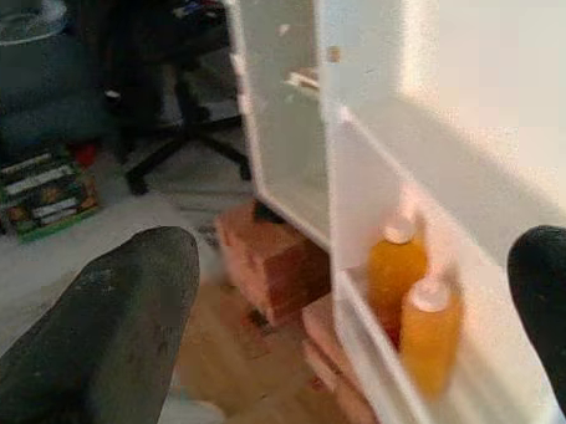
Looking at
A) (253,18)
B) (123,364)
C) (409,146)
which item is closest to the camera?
(123,364)

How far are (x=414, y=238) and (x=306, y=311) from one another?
1.143ft

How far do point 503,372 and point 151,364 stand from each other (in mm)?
465

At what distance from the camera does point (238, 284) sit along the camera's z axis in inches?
45.03

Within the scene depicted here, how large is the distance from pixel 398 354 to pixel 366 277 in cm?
10.1

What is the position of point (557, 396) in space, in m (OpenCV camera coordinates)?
(0.046, 0.031, 0.080)

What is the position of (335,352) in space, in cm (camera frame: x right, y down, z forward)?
(8.5, 22.8, 80.0)

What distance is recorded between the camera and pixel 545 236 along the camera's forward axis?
9.1cm

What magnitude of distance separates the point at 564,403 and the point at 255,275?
3.121ft

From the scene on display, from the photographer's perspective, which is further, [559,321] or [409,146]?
[409,146]

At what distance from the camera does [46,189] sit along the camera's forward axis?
1374 millimetres

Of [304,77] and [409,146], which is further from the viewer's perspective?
[304,77]

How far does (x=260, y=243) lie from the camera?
0.994m

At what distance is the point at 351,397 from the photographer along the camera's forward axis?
2.650 ft

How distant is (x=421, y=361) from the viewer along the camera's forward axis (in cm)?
51.4

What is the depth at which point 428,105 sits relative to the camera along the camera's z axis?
463 mm

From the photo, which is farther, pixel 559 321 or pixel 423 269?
pixel 423 269

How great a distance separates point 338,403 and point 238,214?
440 mm

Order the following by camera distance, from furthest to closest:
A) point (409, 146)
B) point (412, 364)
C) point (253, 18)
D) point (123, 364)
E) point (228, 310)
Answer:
point (228, 310)
point (253, 18)
point (412, 364)
point (409, 146)
point (123, 364)

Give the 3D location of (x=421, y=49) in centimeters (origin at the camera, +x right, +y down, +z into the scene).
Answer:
(12.8, -15.1, 45.9)

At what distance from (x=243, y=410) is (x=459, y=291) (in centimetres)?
56.2

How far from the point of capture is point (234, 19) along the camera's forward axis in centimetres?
85.4

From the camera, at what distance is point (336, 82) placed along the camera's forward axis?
1.601 feet
